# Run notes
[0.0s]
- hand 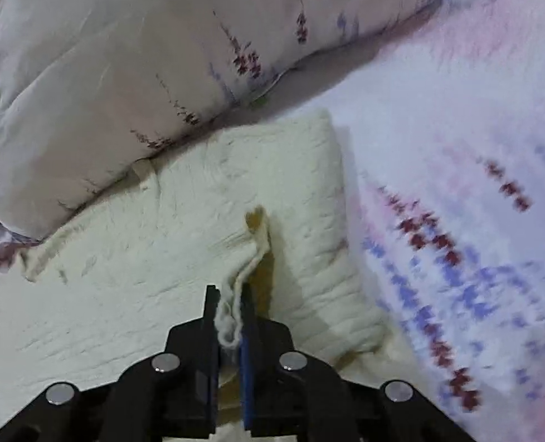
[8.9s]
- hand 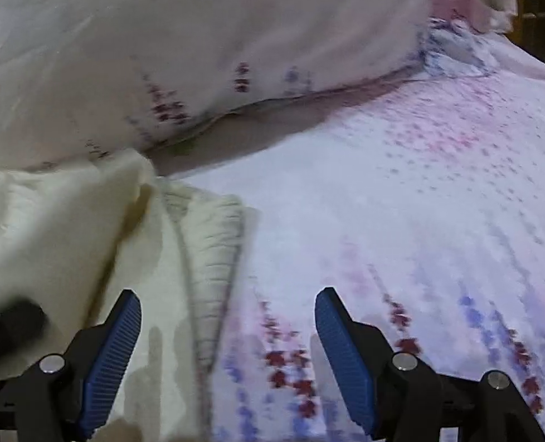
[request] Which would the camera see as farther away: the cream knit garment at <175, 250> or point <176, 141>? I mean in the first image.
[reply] point <176, 141>
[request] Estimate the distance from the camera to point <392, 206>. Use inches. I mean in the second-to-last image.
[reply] 6.9 in
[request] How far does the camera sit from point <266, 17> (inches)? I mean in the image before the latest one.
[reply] 8.3 in
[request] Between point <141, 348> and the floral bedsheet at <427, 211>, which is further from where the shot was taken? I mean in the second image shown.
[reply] the floral bedsheet at <427, 211>
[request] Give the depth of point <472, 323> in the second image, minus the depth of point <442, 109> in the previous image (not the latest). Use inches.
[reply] -2.3 in
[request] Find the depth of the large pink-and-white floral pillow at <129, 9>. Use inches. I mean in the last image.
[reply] 5.7 in
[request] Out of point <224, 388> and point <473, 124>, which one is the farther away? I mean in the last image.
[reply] point <473, 124>
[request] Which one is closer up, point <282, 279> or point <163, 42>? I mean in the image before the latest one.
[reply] point <282, 279>
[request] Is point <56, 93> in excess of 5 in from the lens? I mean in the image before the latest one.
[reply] yes
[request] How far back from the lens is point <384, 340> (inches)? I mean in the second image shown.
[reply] 3.5 in
